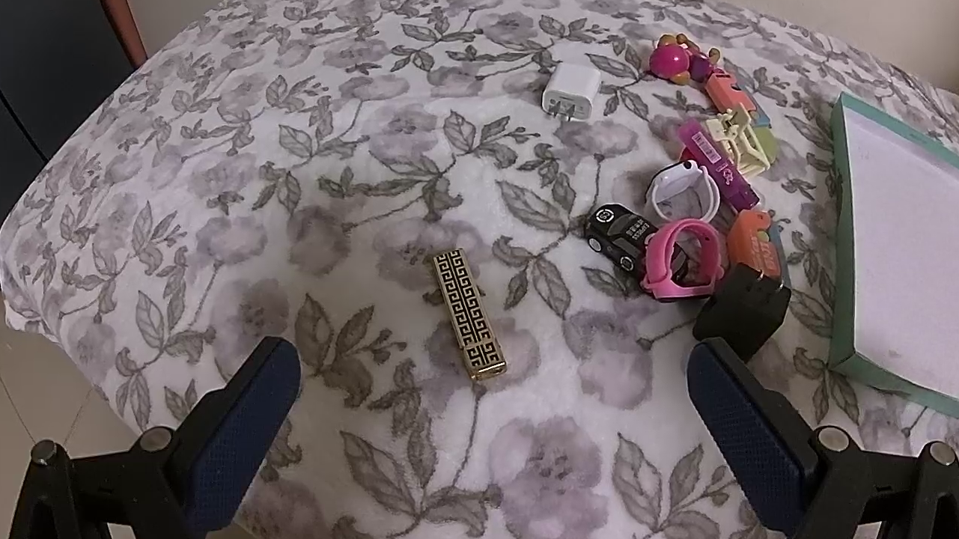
Operator: If the white plug and the pink watch swapped places, would the white plug look bigger to the camera afterward?
Robot: yes
Operator: First claim: the white plug is not nearer the camera than the pink watch. Second claim: the pink watch is not nearer the camera than the white plug. Which is mistaken, the first claim or the second claim?
Robot: the second claim
Operator: Cropping slivers off the image's lower edge, which object is lost sooner, the pink watch or the white plug?
Robot: the pink watch
Operator: Turning the camera which way, left or right, would succeed in moving the pink watch toward the centre of the frame?
Robot: right
